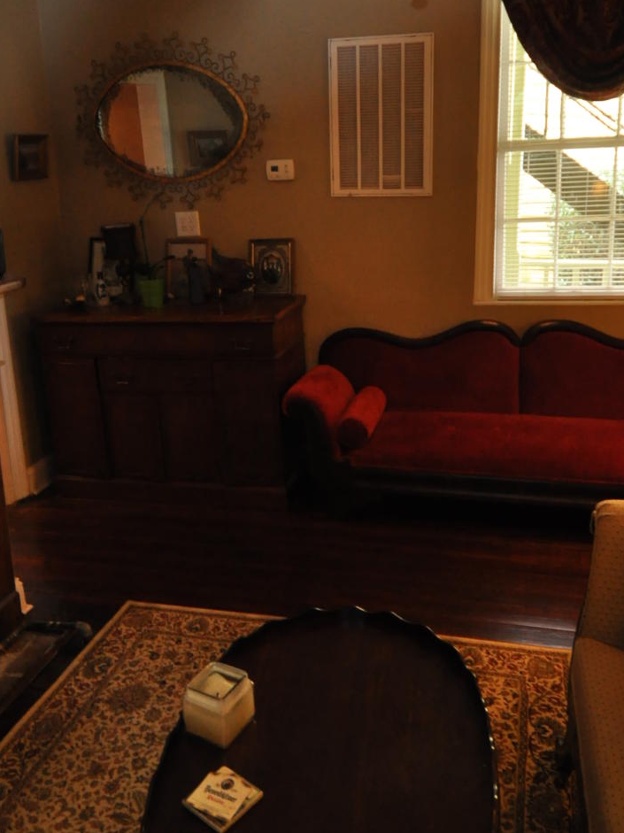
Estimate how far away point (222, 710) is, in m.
1.343
